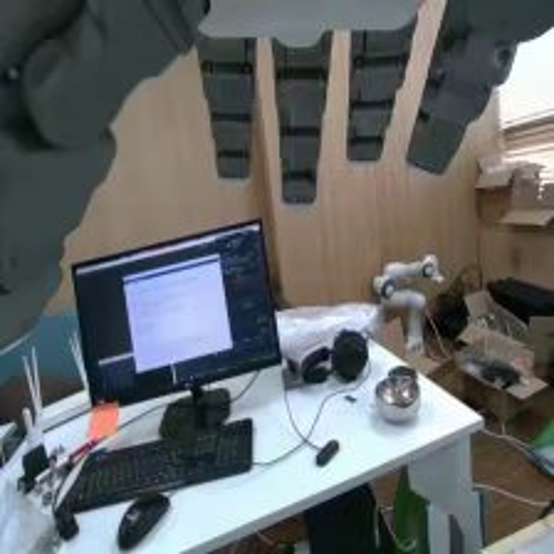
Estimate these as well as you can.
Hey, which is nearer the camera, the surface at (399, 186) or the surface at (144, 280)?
the surface at (144, 280)
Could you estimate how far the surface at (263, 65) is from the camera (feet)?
8.1 ft
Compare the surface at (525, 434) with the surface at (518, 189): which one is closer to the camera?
the surface at (525, 434)
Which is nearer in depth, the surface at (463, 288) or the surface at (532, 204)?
the surface at (532, 204)
